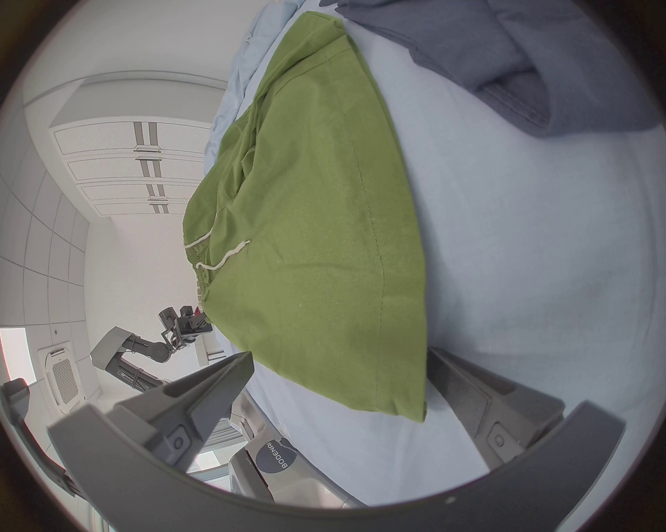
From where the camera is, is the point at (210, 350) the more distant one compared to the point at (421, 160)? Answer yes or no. Yes.
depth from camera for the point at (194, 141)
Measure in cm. 99.2 cm.
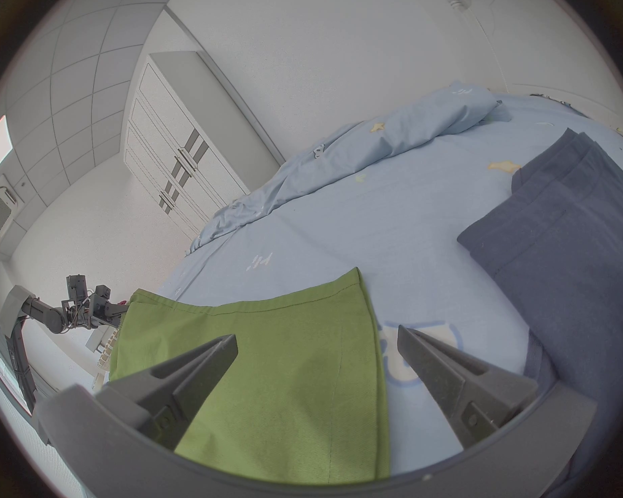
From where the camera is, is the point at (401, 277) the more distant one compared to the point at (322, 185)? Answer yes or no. No.
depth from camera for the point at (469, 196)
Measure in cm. 11.8 cm.
